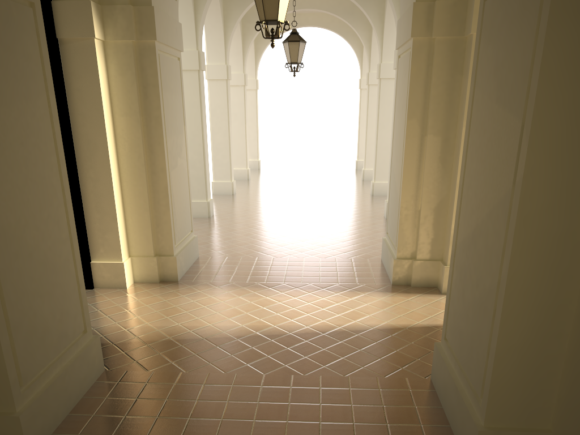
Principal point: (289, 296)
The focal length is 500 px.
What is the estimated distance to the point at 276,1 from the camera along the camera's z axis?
5.26 metres

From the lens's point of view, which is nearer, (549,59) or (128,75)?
(549,59)

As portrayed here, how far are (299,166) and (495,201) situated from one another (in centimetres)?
2231

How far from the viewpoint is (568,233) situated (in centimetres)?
317

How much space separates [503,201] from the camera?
11.1 feet

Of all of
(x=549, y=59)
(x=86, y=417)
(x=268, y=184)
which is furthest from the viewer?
(x=268, y=184)

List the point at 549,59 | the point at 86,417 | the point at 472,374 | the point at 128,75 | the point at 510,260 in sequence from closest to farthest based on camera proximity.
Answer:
1. the point at 549,59
2. the point at 510,260
3. the point at 472,374
4. the point at 86,417
5. the point at 128,75

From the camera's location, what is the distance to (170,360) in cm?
560

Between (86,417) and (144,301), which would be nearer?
(86,417)

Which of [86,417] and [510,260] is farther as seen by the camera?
[86,417]

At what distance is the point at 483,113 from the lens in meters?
3.81

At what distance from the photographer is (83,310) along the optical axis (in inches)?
197

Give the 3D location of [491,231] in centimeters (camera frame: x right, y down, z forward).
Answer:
(146, -47, 360)

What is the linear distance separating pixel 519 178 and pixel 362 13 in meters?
17.7

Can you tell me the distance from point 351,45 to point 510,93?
20963 millimetres

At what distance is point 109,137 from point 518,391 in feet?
20.8

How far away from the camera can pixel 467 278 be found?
4174 mm

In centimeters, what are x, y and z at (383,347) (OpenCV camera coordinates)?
(111, 60, 589)

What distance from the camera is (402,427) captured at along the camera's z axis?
440cm

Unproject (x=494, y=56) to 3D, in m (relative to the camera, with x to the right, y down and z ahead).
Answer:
(1.48, -1.74, 3.60)

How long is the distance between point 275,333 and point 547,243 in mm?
3679

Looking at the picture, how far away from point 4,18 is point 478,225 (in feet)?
12.8

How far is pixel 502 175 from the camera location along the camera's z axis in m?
3.41
